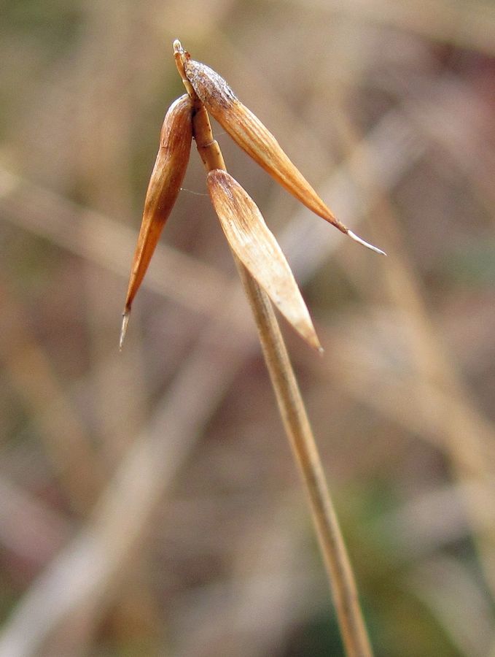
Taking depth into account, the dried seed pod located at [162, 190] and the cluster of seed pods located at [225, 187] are 0.2 centimeters apart.
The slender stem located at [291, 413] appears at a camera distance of 3.4 centimeters.
